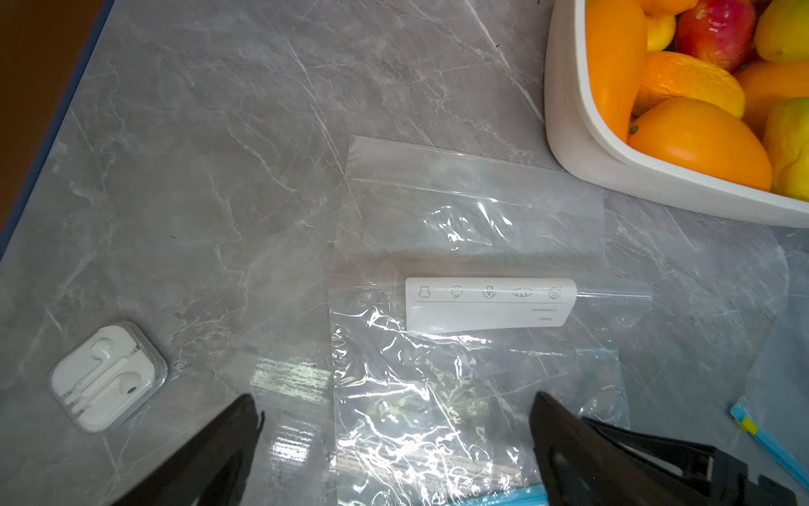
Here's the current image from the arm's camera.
[request] my fingertips and the yellow fruit @ (678, 74), less than 900 millimeters apart? Return a boolean.
[reply] true
